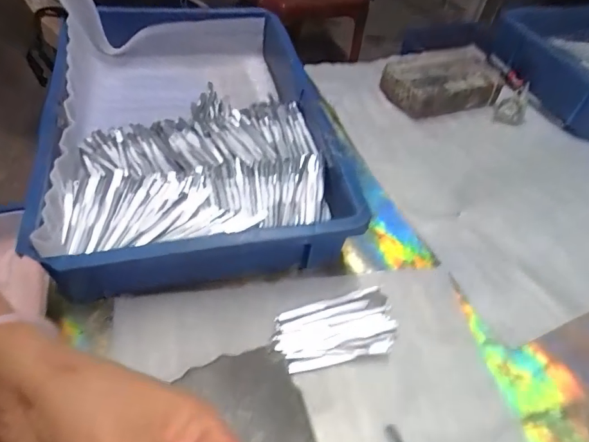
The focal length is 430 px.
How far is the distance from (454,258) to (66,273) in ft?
1.226

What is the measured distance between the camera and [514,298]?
0.433m

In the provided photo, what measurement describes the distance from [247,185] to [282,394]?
0.678 feet

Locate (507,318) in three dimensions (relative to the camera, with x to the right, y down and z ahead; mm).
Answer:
(207, 95, 424)

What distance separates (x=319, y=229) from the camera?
1.206 feet

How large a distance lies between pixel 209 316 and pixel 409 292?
0.189m

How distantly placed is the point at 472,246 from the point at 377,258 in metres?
0.107

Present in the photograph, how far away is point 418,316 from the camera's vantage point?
15.60 inches

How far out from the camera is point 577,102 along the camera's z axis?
1.953ft

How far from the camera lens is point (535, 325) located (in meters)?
0.417

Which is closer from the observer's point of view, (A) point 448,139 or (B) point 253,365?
(B) point 253,365

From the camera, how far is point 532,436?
0.345 metres

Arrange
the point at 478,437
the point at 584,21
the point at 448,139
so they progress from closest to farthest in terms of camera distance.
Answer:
the point at 478,437 → the point at 448,139 → the point at 584,21

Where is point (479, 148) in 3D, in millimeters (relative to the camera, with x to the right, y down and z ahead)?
(255, -99, 600)

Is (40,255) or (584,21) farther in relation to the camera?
(584,21)

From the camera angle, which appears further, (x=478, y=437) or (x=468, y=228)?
(x=468, y=228)

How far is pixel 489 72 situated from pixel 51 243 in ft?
2.043

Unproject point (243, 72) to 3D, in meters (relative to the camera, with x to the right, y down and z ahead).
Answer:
(-0.077, -0.224, 0.644)

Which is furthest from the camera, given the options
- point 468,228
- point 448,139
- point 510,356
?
point 448,139

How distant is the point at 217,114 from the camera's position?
530 mm

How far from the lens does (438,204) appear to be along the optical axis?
50.9 centimetres

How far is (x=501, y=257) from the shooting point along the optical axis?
0.456 metres

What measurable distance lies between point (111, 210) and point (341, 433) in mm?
271
